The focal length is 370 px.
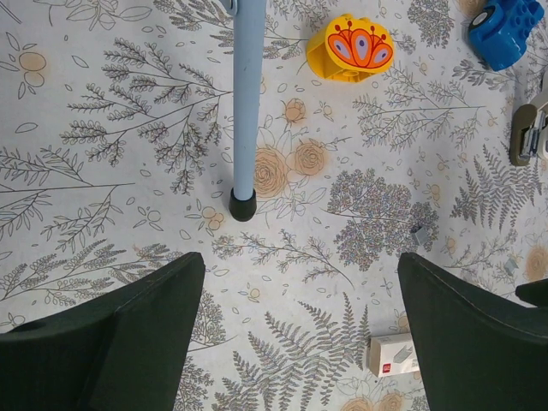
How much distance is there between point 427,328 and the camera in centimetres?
11.0

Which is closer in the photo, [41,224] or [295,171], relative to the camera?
[41,224]

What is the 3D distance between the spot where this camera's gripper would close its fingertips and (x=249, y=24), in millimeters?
96

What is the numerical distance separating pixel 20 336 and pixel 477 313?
8.8cm

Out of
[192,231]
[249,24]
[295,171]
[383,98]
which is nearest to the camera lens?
[249,24]

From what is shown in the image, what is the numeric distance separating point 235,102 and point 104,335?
13.5 cm

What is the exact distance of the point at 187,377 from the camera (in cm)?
27.1

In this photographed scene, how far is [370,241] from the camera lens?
0.325 meters

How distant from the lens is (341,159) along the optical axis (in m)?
0.310

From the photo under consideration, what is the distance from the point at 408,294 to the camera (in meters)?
0.130

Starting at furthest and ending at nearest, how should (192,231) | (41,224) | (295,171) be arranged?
(295,171) > (192,231) > (41,224)

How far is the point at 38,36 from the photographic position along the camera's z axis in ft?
0.757

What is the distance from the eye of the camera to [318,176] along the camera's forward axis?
0.996 ft

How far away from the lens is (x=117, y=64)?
0.246m

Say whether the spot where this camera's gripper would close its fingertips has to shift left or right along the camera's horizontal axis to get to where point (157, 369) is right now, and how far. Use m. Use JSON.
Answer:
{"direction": "left", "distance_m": 0.044}

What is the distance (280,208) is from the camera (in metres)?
0.292

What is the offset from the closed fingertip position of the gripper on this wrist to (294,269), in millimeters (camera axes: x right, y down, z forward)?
(6, 31, 150)

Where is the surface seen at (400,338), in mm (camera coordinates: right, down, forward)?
(117, 124, 330)

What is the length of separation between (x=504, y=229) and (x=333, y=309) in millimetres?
234

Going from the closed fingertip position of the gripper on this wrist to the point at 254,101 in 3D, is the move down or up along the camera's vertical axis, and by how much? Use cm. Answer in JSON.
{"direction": "up", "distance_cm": 7.2}

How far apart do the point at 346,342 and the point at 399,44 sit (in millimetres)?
274

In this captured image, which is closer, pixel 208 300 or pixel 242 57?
pixel 242 57

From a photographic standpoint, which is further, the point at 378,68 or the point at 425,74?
the point at 425,74

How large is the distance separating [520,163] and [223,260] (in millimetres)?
346

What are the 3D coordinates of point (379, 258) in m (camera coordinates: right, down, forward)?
(0.097, 0.048, 0.330)

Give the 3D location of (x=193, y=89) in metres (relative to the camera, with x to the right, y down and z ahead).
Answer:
(-0.055, -0.081, 0.264)

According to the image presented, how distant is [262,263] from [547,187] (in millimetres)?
376
